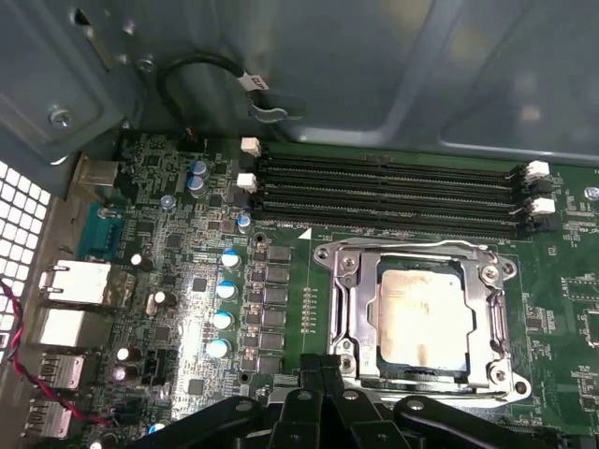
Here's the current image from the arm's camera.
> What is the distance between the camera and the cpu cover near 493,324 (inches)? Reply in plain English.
It's roughly 6.8 inches from the lens.
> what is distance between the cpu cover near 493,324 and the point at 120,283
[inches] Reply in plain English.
Around 6.8 inches.
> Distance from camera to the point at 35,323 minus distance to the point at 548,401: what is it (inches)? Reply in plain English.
Something like -0.9 inches.
